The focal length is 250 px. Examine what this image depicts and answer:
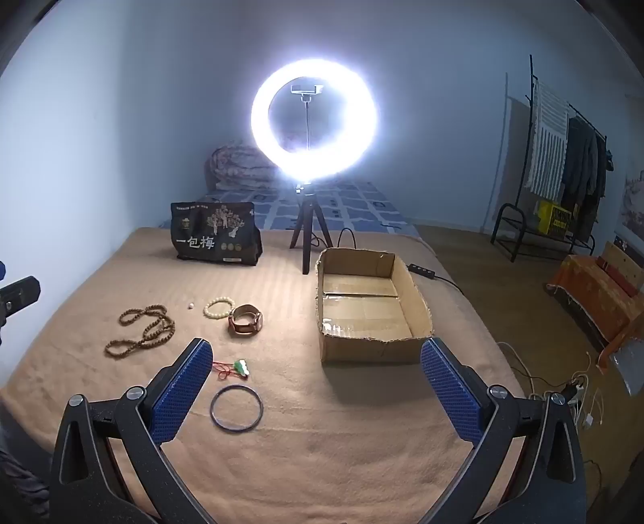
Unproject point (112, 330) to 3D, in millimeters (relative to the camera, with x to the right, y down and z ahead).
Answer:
(-393, 120, 344)

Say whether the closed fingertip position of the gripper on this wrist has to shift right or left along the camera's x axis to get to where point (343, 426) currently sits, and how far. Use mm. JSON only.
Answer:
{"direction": "right", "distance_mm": 33}

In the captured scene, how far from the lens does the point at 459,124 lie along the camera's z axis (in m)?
1.466

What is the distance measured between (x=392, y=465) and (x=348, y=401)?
109mm

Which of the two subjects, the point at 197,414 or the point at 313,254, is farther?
the point at 313,254

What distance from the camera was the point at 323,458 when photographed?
223 mm

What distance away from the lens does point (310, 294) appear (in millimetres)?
497

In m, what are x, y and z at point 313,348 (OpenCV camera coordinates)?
(-0.005, 0.126, 0.374)

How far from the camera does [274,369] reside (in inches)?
13.14

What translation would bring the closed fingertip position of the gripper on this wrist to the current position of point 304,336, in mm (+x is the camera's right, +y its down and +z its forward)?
(-21, 76, 265)

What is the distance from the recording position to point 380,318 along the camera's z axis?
1.423 ft

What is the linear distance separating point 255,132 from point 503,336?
1166 millimetres

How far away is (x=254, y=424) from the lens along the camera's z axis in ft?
0.838

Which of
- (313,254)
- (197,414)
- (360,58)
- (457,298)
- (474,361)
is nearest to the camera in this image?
(197,414)

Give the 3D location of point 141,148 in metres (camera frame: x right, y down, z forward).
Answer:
(-0.628, -0.424, 0.645)

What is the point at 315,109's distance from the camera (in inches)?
17.57

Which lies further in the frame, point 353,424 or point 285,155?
point 285,155

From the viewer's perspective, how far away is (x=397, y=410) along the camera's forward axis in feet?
0.919

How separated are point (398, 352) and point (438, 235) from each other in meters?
1.693

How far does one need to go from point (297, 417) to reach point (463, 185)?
209.9cm

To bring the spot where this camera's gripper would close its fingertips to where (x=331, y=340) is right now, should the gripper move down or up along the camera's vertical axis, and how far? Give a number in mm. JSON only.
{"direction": "down", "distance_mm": 58}

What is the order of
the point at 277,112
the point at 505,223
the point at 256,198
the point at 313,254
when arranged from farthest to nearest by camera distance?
the point at 505,223, the point at 256,198, the point at 313,254, the point at 277,112

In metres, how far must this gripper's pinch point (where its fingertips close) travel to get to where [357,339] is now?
0.192

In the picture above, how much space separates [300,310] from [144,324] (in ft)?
0.994

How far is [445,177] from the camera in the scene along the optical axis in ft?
5.589

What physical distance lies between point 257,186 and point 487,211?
1.929 metres
